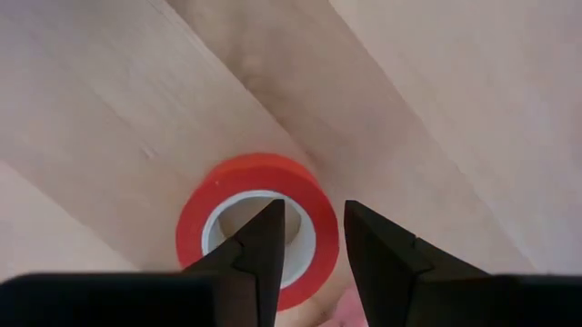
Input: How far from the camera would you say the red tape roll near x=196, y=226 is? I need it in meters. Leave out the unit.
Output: 0.109
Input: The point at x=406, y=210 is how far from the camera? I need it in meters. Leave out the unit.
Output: 0.141
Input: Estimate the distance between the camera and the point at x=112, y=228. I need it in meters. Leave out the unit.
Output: 0.129
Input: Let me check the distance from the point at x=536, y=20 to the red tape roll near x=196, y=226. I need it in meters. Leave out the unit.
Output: 0.166
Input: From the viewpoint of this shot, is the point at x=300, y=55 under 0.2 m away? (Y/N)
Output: Y.
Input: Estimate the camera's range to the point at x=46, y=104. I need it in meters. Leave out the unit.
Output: 0.116
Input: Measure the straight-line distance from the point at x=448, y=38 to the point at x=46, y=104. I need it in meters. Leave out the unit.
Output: 0.167
